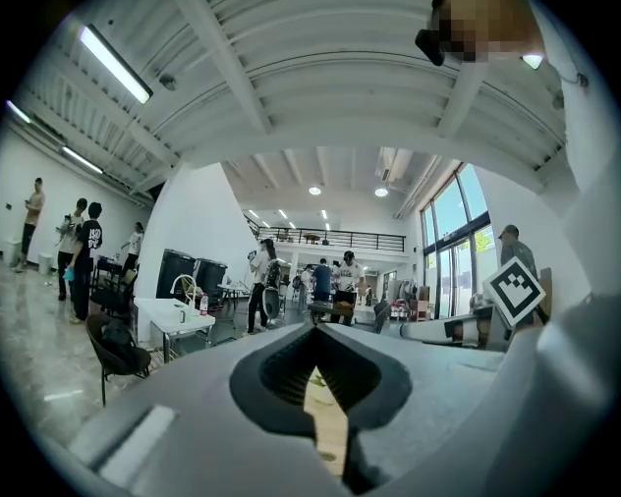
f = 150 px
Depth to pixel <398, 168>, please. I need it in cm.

430.6 cm

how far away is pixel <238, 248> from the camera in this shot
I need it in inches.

166.4 in

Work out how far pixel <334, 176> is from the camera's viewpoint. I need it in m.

6.539 m

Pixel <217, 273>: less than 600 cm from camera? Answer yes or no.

yes

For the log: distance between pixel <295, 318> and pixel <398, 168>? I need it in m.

5.720 m

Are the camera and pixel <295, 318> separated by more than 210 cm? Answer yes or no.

yes

